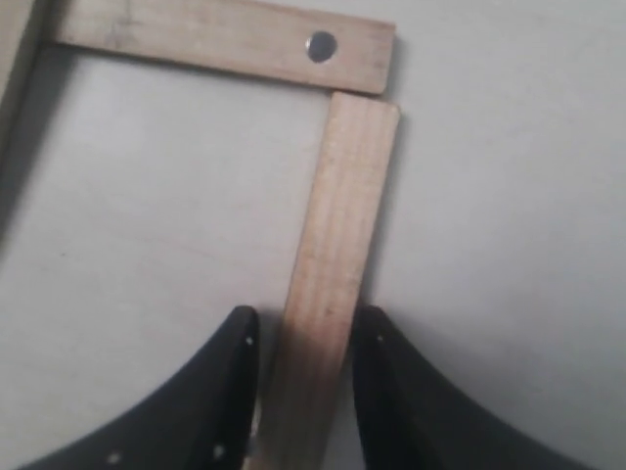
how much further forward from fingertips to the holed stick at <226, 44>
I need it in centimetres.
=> about 2.1 cm
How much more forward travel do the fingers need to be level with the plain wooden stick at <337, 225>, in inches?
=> about 0.2 in
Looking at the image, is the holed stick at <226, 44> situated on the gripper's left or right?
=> left
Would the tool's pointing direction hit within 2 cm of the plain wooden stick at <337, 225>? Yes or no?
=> no
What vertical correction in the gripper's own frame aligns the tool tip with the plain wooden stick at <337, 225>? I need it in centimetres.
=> 2.9 cm up
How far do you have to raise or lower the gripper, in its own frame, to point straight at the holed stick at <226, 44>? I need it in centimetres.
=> 7.0 cm up
